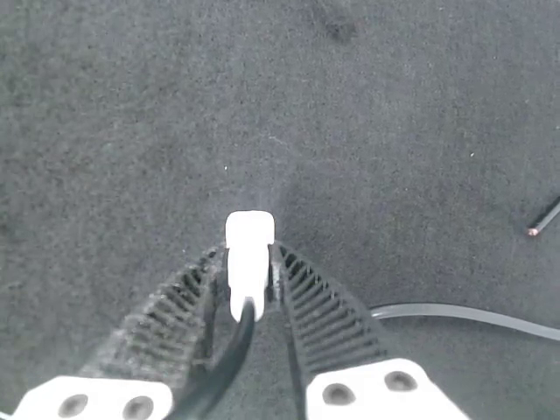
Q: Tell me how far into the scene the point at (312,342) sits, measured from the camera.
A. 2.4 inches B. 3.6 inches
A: B
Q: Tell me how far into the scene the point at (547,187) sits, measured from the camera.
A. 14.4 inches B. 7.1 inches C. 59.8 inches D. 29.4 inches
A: B
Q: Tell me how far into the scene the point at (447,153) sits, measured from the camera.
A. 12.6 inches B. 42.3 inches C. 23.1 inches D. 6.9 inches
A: D
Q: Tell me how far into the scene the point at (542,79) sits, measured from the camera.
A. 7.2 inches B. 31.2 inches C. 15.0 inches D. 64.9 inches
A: A
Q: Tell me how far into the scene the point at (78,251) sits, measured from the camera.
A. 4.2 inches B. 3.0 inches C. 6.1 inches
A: C
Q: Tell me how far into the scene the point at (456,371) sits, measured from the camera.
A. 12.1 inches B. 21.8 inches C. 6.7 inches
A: C
